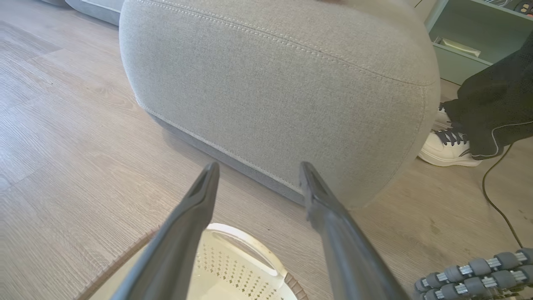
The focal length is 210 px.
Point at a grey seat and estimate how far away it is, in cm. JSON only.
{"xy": [283, 83], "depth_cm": 26.4}
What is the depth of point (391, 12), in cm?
33.0
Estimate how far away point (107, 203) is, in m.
0.407
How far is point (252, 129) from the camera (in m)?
0.328
